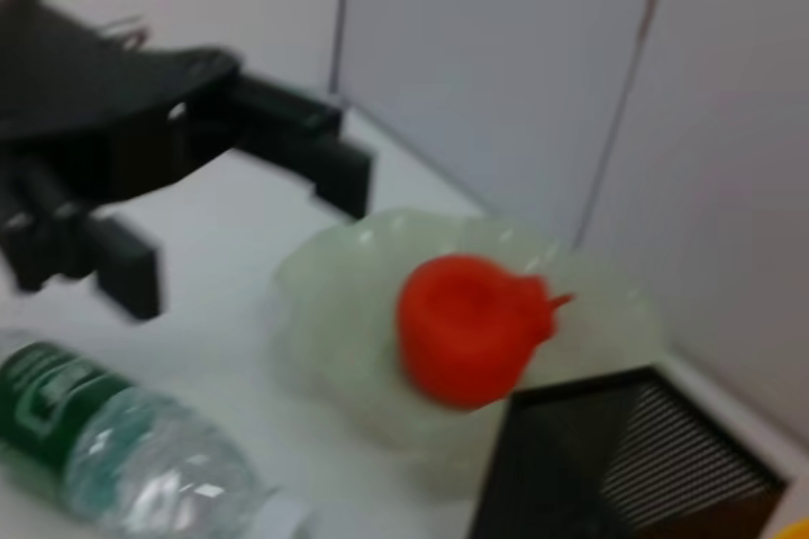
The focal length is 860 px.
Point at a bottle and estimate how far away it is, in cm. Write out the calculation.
Position in the image: (128, 458)
Edge pixels: (95, 524), (160, 394)
Apparent size = sqrt((160 - 95)**2 + (524 - 394)**2) = 145 px
Real size ~ 6.0 cm
Distance = focal length * real size / apparent size = 860 * 6.0 / 145 = 35.6 cm
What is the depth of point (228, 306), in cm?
54.8
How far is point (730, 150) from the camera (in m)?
0.505
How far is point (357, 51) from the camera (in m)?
0.866
